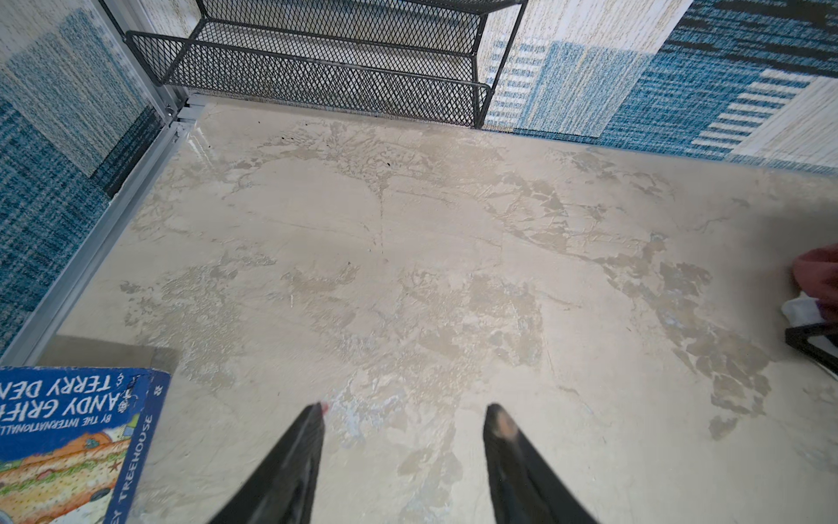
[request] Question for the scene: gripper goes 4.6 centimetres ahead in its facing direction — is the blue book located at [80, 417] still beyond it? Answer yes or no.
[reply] yes
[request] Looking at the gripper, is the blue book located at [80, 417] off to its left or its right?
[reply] left
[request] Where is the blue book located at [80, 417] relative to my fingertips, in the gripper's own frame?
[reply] left: 21.6 centimetres, down: 9.4 centimetres and forward: 7.1 centimetres
